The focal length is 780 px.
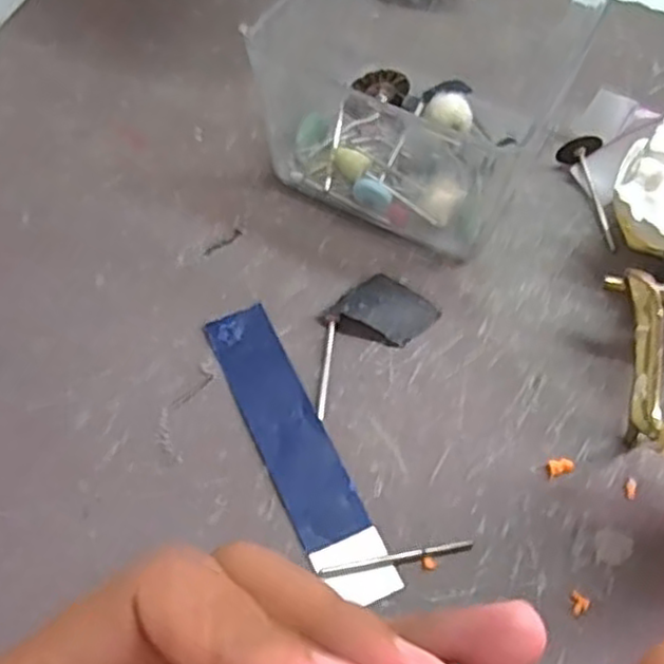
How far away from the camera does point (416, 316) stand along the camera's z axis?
264 millimetres

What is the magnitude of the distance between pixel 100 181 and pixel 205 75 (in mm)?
69

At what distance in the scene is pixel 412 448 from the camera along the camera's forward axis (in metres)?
0.24

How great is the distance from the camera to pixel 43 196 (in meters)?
0.29

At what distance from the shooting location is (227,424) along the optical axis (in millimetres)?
241

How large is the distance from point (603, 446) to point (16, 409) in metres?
0.18

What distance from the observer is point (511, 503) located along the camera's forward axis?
230 mm

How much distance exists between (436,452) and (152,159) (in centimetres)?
15.4

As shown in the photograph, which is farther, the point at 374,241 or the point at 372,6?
the point at 372,6

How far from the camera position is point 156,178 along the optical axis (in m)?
0.29

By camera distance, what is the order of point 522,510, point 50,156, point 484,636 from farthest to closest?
point 50,156, point 522,510, point 484,636

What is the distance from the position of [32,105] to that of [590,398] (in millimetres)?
238

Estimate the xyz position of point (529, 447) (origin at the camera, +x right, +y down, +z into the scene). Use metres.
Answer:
(0.061, 0.036, 0.240)

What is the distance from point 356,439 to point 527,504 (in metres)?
0.06

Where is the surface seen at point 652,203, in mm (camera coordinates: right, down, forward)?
(105, -42, 253)

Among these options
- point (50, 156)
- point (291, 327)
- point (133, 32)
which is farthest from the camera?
point (133, 32)

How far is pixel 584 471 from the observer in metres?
0.24

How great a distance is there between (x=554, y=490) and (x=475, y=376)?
0.144ft

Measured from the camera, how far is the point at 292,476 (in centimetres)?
23.2

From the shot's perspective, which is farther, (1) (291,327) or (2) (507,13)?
(2) (507,13)

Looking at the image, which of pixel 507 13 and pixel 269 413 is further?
pixel 507 13

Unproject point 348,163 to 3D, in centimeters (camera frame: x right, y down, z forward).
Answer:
(0.6, -6.0, 27.9)

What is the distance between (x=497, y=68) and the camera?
32.4cm
